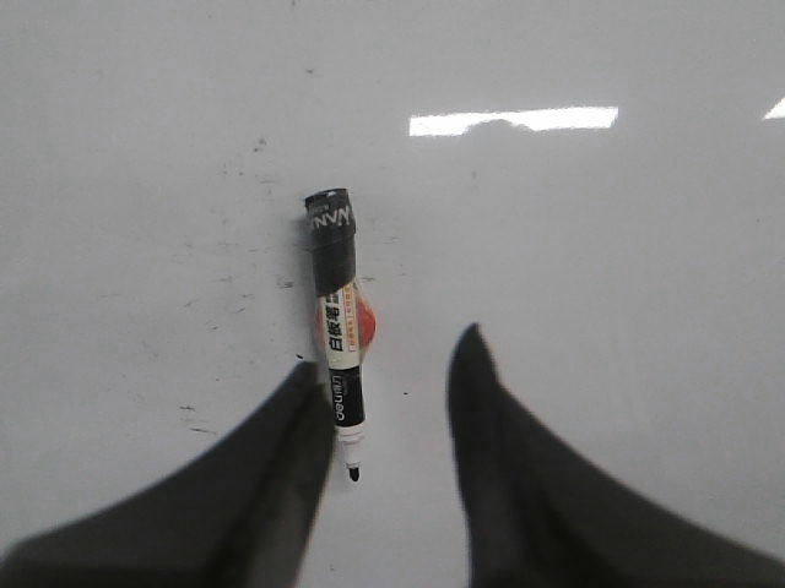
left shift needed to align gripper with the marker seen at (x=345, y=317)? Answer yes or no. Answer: yes
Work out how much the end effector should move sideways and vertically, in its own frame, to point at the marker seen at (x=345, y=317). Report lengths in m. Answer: 0.019 m left / 0.044 m down
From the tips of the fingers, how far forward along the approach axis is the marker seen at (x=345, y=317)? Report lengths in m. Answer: approximately 0.150 m
